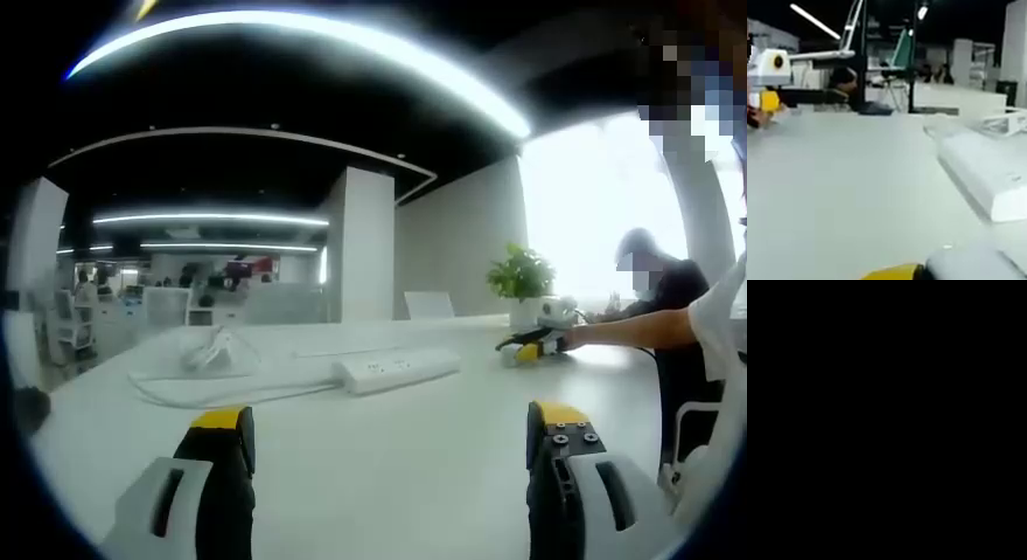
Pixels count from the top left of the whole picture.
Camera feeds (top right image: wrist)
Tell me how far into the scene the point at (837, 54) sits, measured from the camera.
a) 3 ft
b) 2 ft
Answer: a)
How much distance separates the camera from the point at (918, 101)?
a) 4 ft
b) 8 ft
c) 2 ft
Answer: b)
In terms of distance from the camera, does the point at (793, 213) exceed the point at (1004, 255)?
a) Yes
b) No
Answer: a)
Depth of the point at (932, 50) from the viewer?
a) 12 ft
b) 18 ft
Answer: b)
